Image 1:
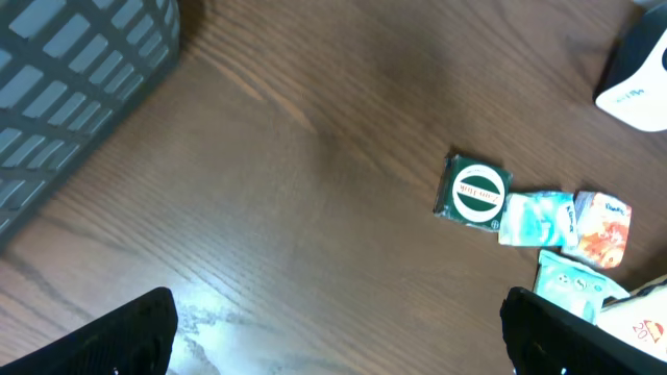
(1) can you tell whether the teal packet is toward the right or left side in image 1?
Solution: right
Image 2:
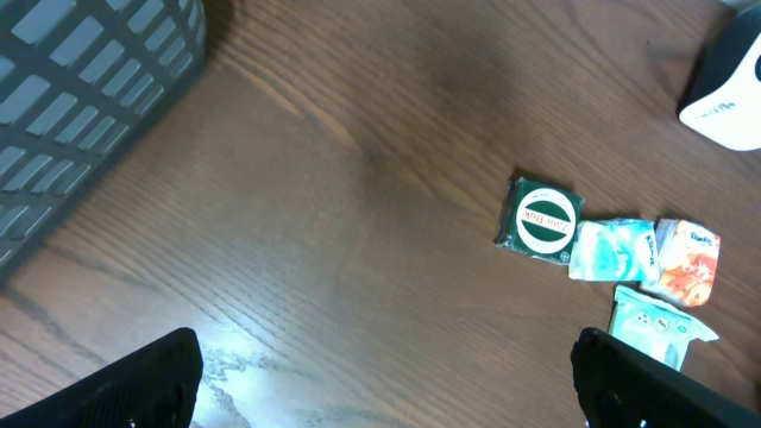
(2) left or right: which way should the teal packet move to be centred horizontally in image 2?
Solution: left
